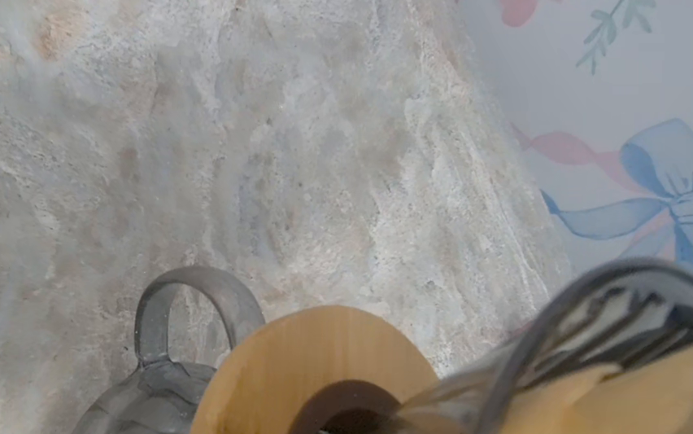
Judging from the image, how far is the surface at (98, 54) from the surface at (315, 234) in mm? No need to be exact. Answer: About 150 millimetres
What's the depth of the surface at (439, 1) in this frame in mm? No need to be exact. Answer: About 516 millimetres
Please report the distance between the lens and the surface at (627, 40). In mm, please. No need to be exact. Answer: About 546 millimetres
What distance is the surface at (117, 14) from the camera at in mm? No need to be exact. Answer: About 272 millimetres
